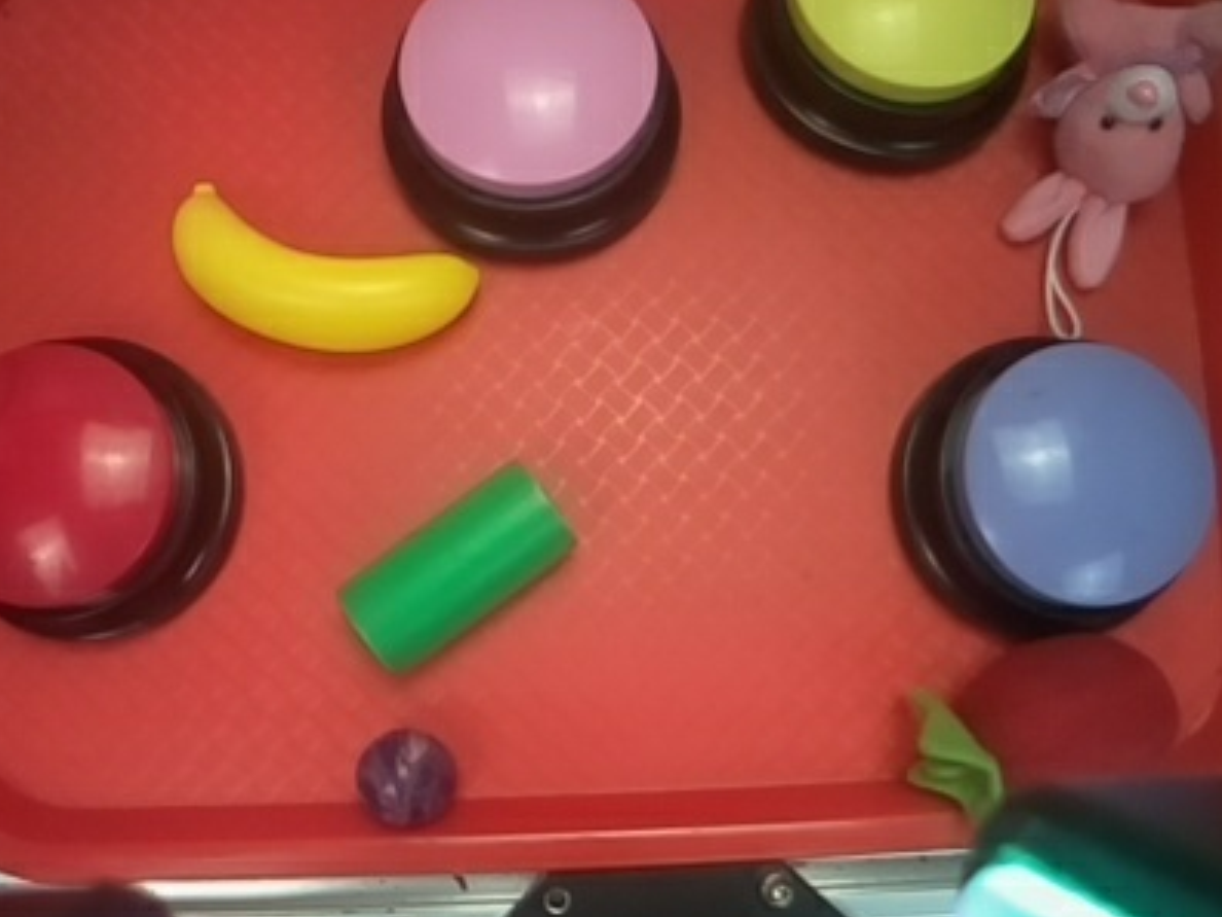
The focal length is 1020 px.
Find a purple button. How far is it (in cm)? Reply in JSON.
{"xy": [529, 54], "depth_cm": 27.3}
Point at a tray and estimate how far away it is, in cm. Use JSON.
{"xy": [124, 41], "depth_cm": 30.4}
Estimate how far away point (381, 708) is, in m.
0.290
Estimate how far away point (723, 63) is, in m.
0.310
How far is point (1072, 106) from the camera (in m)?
0.292
